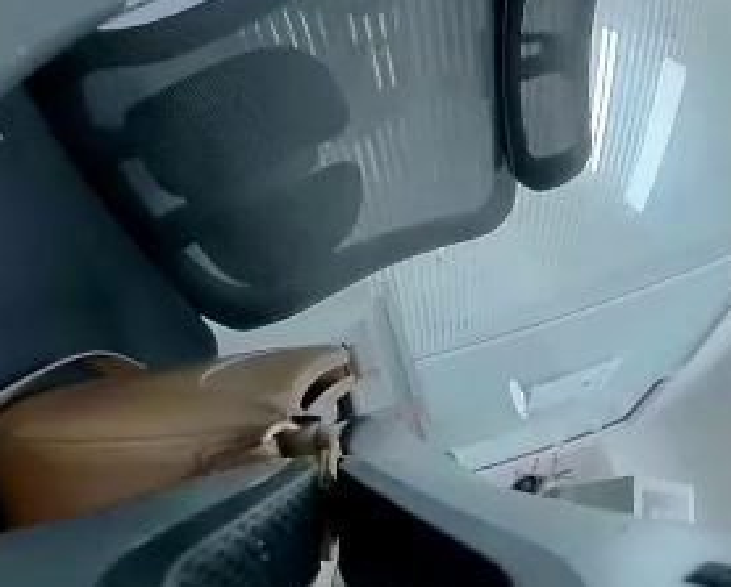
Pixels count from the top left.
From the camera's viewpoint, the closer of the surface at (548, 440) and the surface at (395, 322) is the surface at (395, 322).
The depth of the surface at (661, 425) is 2571 mm.
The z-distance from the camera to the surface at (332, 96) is 407 mm.
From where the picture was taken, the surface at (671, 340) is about 1699 mm away.
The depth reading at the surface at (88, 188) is 370 mm.
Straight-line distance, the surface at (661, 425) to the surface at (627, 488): 3315 mm.
